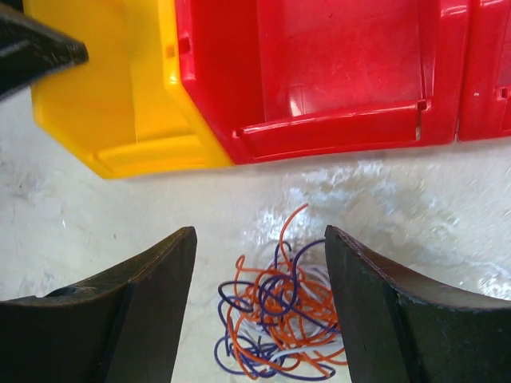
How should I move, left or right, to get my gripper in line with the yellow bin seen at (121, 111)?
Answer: Left.
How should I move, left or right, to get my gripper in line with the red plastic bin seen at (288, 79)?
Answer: Right.
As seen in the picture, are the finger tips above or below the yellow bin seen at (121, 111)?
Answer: Below.
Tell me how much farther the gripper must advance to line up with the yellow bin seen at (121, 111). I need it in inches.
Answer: 5.6 inches.
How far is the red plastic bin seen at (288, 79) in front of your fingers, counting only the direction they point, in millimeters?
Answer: 110 millimeters.
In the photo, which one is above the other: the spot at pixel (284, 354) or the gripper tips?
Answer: The gripper tips.
